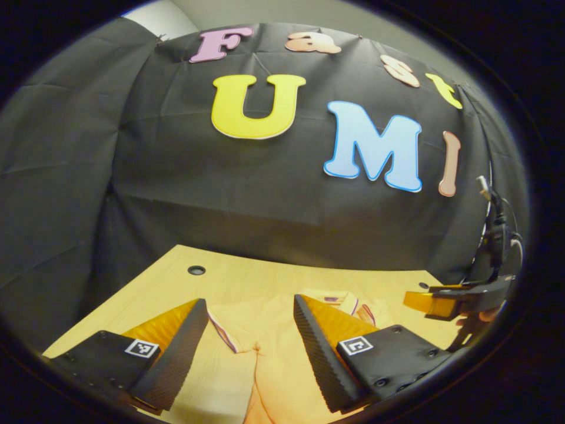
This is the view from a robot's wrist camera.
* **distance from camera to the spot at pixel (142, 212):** 64.7 centimeters
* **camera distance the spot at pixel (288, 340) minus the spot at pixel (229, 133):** -29.0 centimeters
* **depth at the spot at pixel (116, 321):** 21.1 centimeters
